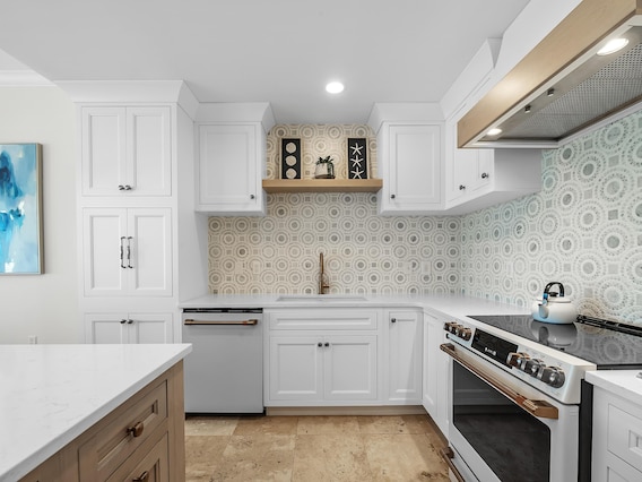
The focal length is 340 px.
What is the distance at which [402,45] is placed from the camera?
1.99 meters

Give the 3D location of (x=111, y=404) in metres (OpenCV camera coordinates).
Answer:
(-0.49, 0.38, 0.79)

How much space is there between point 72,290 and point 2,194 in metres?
0.95

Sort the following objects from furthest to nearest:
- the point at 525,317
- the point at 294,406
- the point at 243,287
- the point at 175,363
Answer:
the point at 243,287 > the point at 294,406 > the point at 525,317 > the point at 175,363

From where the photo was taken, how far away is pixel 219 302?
2574mm

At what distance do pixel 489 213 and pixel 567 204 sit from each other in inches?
31.1

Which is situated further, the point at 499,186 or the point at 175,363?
the point at 499,186

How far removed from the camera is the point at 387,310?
2.58 metres

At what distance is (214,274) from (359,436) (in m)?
1.81

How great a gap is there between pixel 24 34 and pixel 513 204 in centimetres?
314

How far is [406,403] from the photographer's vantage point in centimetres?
257

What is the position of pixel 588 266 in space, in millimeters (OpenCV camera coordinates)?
(1341, 128, 1721)

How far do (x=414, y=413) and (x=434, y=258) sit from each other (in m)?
1.32

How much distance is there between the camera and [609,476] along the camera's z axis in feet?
3.21

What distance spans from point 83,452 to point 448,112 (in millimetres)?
2857

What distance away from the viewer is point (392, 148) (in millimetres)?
2798

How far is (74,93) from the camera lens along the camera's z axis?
2420 millimetres

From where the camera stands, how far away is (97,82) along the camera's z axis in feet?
7.82

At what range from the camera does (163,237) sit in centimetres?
248

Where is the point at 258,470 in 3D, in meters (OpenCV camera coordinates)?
(-0.37, 1.34, 1.98)

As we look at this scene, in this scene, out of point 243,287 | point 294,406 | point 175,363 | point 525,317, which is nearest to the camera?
point 175,363

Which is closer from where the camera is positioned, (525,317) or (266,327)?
(525,317)
